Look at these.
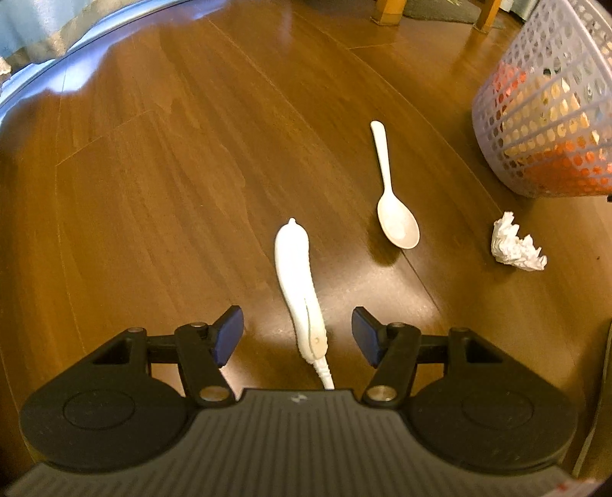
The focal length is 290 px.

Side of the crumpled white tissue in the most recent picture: right.
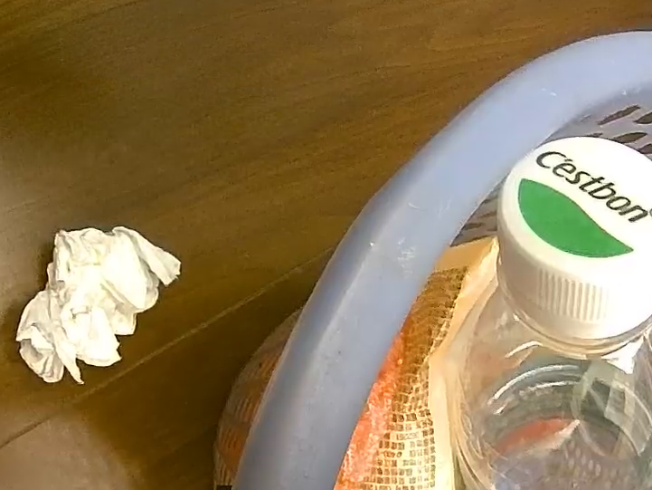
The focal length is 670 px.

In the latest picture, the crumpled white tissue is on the left.
